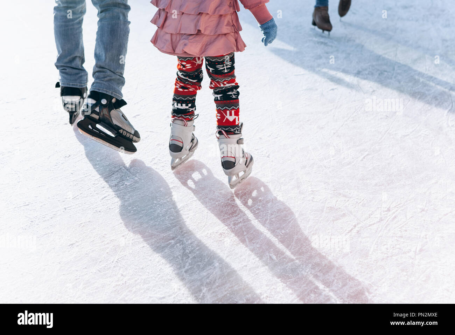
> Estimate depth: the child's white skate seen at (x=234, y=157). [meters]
About 2.68 metres
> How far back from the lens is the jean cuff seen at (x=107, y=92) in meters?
About 2.69 metres
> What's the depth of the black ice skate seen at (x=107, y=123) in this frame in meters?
About 2.68 metres
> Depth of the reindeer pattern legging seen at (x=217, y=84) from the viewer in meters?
About 2.65 metres
